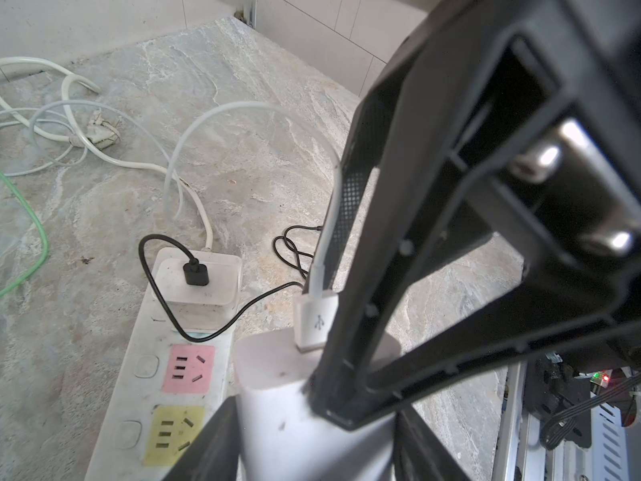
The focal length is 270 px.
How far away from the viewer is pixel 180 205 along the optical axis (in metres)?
0.305

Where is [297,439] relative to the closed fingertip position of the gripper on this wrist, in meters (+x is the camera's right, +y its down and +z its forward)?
(-0.005, -0.003, -0.020)

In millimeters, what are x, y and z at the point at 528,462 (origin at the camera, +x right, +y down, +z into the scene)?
(204, 203, 258)

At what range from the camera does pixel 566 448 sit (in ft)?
0.903

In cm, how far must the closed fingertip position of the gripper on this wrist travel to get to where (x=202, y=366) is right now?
15.6

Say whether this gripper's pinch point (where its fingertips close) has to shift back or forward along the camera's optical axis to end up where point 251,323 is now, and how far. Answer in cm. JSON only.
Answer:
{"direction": "forward", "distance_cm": 16.7}

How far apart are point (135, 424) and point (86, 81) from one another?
0.414 m

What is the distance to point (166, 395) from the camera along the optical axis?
0.644 feet

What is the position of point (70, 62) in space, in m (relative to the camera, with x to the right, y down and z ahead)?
(-0.363, -0.242, 0.394)

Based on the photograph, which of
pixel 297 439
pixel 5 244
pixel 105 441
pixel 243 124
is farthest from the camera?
pixel 243 124

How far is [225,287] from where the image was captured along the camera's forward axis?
0.186 metres

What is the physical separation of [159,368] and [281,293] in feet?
0.403

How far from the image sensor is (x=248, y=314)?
264 millimetres

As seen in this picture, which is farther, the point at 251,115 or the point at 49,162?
the point at 251,115

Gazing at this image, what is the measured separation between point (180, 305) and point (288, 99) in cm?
40.1

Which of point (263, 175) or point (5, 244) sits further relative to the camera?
point (263, 175)

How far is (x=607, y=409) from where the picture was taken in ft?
1.027

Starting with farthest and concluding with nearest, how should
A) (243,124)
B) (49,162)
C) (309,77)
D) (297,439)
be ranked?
(309,77) → (243,124) → (49,162) → (297,439)

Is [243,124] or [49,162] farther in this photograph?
[243,124]

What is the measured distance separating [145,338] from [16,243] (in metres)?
0.162

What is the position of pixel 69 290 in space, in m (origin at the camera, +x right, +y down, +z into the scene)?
(-0.226, 0.042, 0.235)

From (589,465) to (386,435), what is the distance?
14.11 inches

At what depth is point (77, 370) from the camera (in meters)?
0.207

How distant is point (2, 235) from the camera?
0.804 ft

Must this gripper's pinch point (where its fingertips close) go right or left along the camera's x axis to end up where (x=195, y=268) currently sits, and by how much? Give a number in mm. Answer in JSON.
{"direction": "left", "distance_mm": 79}

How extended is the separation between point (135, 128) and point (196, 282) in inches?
11.26

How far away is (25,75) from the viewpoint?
35.6cm
